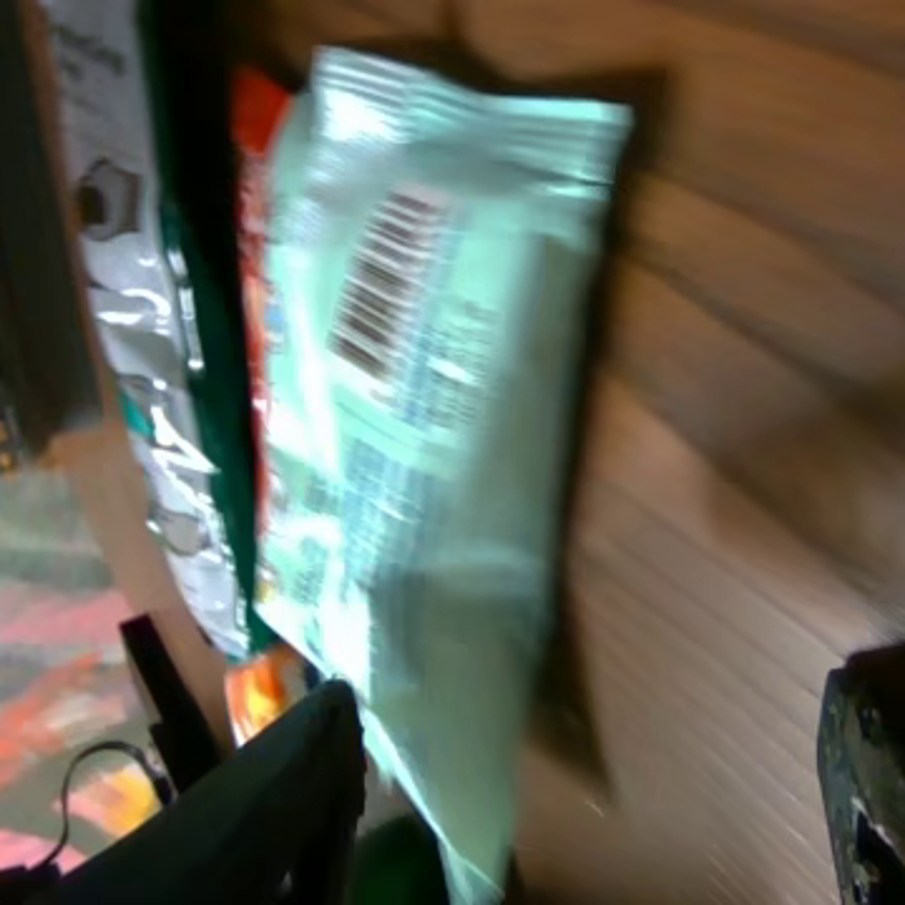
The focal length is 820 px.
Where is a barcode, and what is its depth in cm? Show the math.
Location: (393, 262)
Edge pixels: (359, 369), (412, 191)
Span in pixels = sqrt((412 - 359)^2 + (369 - 191)^2) = 186 px
Physical span: about 2.4 cm
Distance from the camera = focal length * physical span / span in pixels = 820 * 2.4 / 186 = 10.6 cm
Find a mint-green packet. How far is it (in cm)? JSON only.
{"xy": [443, 179], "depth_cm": 10.3}
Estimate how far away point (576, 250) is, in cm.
9.6
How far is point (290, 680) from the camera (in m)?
0.204
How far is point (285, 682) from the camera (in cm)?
20.4
